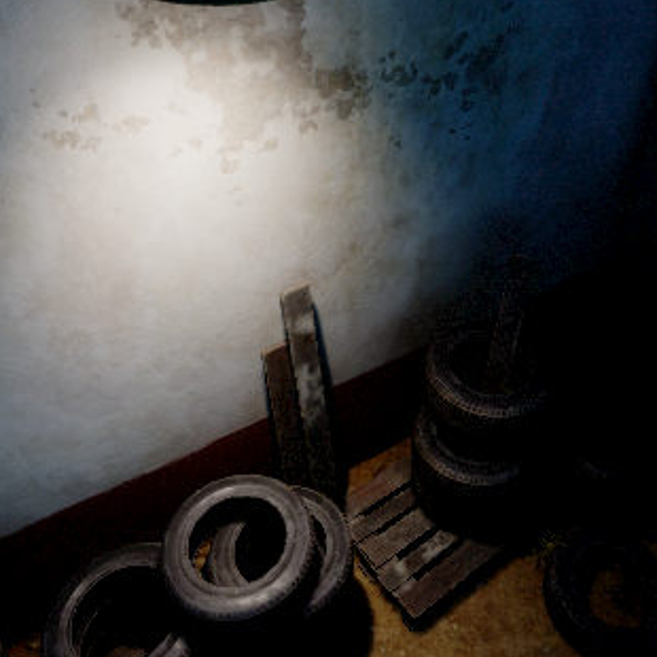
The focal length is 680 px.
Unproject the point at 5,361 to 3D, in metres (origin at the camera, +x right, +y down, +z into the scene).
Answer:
(-1.25, 0.10, 2.82)

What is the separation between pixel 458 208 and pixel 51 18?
2.23 metres

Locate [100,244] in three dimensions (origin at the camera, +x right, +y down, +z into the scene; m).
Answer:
(-0.87, -0.35, 2.69)

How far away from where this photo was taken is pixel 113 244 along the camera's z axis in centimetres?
272

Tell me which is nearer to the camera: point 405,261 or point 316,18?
point 316,18

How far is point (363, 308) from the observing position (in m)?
3.72

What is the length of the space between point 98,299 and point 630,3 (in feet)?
10.0

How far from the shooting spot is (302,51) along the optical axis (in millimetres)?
2573

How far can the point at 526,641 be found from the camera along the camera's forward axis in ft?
12.6

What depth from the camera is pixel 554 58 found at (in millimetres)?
3280

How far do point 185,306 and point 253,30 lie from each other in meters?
1.25

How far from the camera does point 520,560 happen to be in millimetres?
4147

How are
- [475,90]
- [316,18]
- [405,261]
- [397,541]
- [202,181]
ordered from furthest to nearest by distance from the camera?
[397,541] → [405,261] → [475,90] → [202,181] → [316,18]

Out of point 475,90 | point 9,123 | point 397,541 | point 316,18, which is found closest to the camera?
point 9,123

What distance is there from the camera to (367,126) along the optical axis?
9.72ft

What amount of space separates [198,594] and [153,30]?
224 cm

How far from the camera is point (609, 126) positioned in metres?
3.86

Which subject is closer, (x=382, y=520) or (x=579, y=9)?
(x=579, y=9)

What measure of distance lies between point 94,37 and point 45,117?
1.05 ft

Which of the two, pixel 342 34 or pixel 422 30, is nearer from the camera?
pixel 342 34

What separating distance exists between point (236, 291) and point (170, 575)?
1219mm

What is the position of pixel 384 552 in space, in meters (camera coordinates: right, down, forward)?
(0.34, 1.22, 4.05)

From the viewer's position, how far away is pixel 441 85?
3.03m
